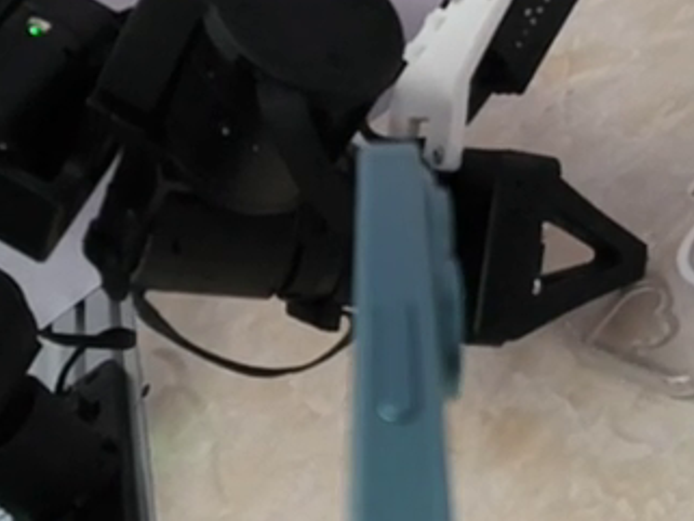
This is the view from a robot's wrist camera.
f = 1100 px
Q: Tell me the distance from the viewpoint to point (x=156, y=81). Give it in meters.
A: about 0.303 meters
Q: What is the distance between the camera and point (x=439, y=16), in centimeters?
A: about 38.7 centimeters
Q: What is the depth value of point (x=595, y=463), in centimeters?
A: about 38.4 centimeters
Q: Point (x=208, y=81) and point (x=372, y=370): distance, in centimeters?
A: about 20.5 centimeters
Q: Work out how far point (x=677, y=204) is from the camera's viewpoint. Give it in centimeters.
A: about 45.9 centimeters
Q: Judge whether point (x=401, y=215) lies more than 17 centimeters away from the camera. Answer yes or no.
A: no
